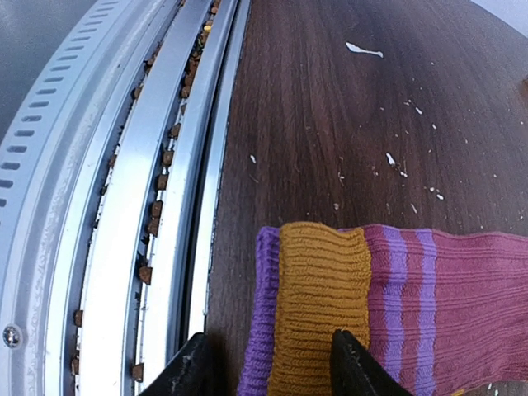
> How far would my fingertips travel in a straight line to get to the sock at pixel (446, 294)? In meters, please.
Roughly 0.084 meters.
